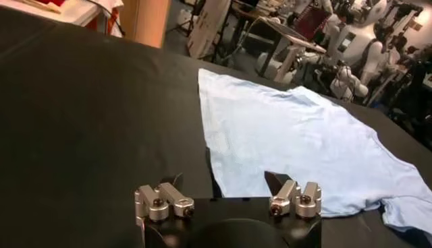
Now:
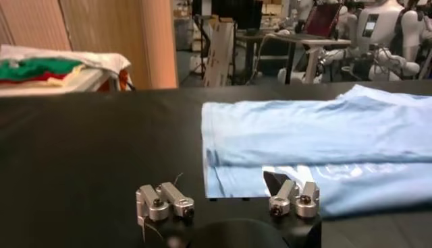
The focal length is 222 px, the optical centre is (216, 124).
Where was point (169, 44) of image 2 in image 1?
out of view
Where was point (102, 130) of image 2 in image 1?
[103, 71]
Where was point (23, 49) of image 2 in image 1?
out of view
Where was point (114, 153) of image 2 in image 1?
[113, 93]
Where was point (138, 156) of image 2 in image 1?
[132, 100]
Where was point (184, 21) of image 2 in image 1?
out of view
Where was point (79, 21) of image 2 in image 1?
out of view
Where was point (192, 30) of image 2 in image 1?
out of view
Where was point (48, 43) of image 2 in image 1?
out of view
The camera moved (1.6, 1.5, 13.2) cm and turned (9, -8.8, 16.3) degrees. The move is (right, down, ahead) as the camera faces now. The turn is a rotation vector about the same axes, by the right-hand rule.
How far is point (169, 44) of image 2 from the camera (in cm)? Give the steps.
In image 1: out of view, so can't triangulate
Estimated depth ≈ 138.1 cm
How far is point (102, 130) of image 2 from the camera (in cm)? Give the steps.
In image 1: (103, 71)
Lens distortion: small
Without the rotation = (103, 71) rotated by (-9, 8.8, -16.3) degrees = (139, 135)
Shift in x = 139 - 102 = 37 px
Pixels from centre = 139 - 216 = -77 px
Depth = (focal length · move right - pixels from centre · move ahead) / shift = (222 · 1.6 - (-77) · 13.2) / 37 = (355.2 - (-1016.4)) / 37 = 1371.6 / 37 = 37.1 cm
